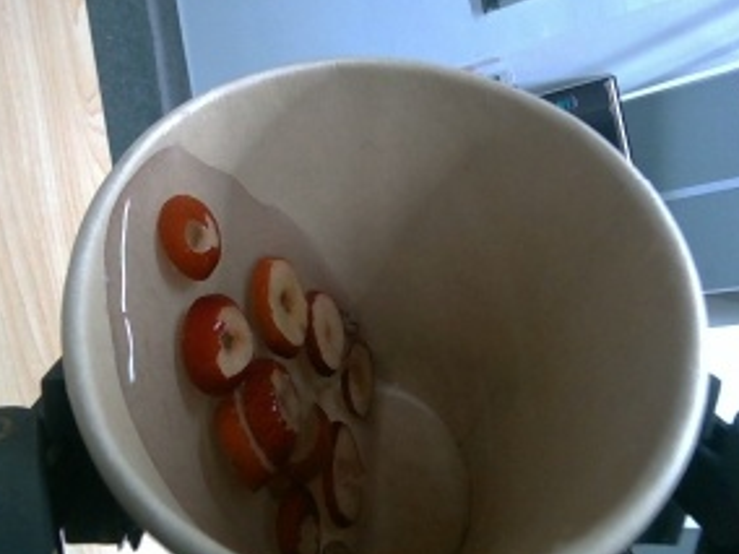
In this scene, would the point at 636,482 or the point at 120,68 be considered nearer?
the point at 636,482

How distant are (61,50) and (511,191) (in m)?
0.47

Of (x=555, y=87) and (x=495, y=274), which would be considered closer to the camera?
(x=495, y=274)

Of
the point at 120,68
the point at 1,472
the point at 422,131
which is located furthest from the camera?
the point at 120,68

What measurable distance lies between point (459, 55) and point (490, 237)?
1.41 m

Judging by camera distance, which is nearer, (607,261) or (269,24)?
(607,261)

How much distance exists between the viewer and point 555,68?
4.977ft

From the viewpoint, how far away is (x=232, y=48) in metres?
1.57

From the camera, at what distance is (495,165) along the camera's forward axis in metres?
0.10

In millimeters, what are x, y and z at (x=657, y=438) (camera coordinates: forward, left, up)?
(68, -32, -18)

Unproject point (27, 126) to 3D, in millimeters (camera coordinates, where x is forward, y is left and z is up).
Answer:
(393, 255, 113)

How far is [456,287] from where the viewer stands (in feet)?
0.43

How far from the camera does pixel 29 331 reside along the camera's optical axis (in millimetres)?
364

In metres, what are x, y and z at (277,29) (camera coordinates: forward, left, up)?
(1.530, 0.255, 0.679)

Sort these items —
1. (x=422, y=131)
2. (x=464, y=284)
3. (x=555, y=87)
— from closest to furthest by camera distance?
(x=422, y=131) → (x=464, y=284) → (x=555, y=87)

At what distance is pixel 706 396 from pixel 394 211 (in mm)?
71

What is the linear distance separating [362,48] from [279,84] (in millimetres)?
1487

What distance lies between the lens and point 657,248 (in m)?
0.08

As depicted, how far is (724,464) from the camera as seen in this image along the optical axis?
70mm

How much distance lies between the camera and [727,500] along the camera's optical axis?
0.07m

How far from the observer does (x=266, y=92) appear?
0.304ft

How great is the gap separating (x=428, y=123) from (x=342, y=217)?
0.102 ft

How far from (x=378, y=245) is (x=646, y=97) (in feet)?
6.60
